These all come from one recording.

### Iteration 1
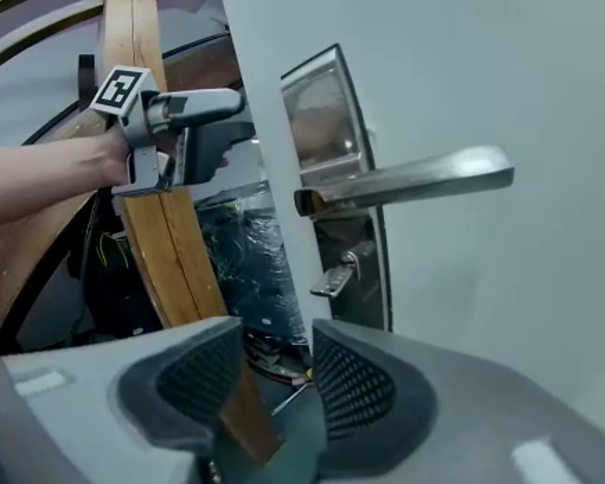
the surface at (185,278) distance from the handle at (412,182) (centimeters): 47.1
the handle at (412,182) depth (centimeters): 10.1
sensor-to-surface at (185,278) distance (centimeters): 42.9
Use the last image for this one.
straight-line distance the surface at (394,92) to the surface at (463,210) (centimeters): 10.5
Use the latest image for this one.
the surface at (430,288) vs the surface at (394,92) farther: surface at (430,288)

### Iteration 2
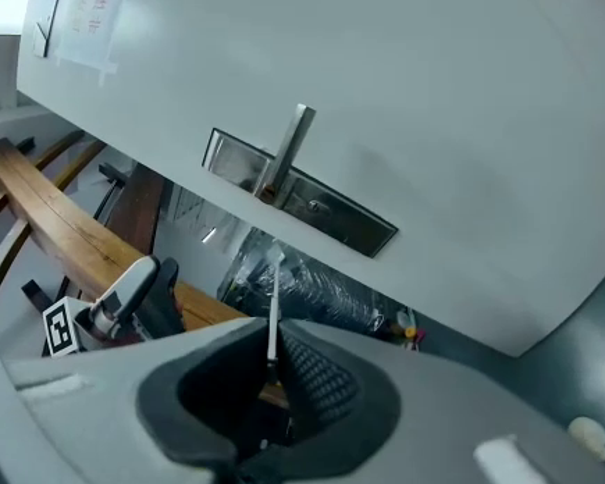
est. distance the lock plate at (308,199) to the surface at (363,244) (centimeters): 11.8
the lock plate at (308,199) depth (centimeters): 31.0
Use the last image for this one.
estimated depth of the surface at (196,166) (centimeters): 30.6
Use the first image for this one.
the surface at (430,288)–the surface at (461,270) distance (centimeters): 3.2
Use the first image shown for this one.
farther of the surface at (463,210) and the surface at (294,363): surface at (294,363)
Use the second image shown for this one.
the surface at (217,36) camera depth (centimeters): 19.3
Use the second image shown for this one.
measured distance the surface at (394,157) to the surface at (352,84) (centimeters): 11.4
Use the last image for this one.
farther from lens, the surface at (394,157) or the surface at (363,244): surface at (363,244)
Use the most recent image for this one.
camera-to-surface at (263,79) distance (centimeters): 22.8
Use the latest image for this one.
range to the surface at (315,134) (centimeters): 26.5
